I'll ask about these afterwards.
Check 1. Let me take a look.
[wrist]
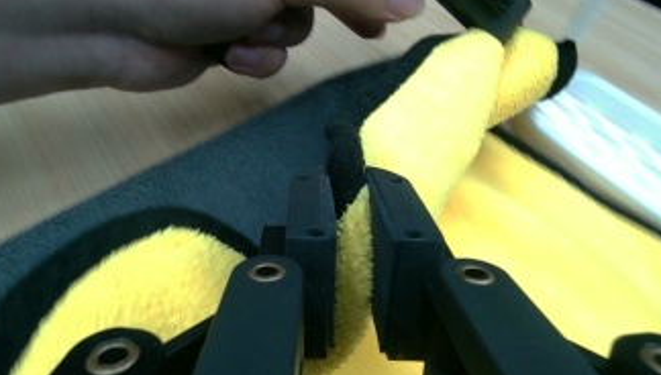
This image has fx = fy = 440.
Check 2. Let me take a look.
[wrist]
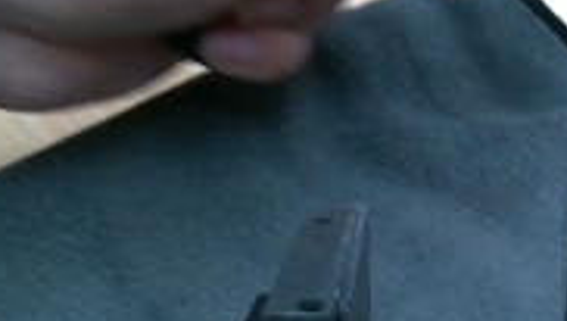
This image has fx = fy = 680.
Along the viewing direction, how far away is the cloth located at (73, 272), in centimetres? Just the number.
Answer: 19.1
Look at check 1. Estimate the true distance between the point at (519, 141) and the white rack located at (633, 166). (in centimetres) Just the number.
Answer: 6.1
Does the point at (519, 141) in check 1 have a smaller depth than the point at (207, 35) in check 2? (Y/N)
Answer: N
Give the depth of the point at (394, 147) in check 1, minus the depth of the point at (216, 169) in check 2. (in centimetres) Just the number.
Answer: -6.8
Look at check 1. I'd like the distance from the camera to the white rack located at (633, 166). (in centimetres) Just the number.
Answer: 25.5
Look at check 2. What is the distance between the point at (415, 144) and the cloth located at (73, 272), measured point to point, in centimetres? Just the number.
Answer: 10.9
